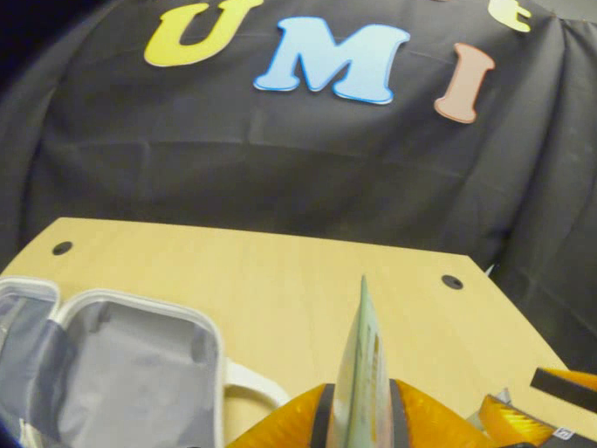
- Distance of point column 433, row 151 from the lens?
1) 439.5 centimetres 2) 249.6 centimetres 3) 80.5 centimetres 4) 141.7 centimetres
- 3
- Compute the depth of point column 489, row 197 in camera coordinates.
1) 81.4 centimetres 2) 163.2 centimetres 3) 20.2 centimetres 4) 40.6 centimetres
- 1
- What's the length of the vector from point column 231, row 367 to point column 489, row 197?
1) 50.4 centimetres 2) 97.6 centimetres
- 2
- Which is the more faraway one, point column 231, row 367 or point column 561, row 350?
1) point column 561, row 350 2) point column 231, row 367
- 1
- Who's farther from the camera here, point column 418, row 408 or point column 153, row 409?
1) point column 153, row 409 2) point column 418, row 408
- 1
